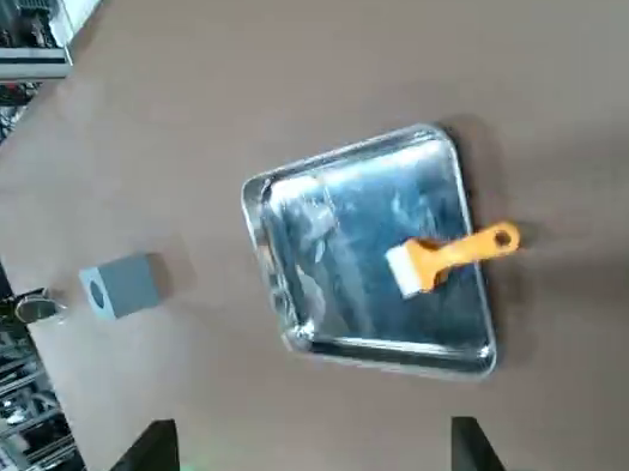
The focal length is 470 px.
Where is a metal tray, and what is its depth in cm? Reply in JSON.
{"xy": [318, 315], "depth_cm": 51.6}
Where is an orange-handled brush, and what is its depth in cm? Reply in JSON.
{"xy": [451, 255], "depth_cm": 35.2}
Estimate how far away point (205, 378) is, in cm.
76.9
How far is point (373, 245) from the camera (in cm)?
42.9
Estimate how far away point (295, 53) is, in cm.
42.6
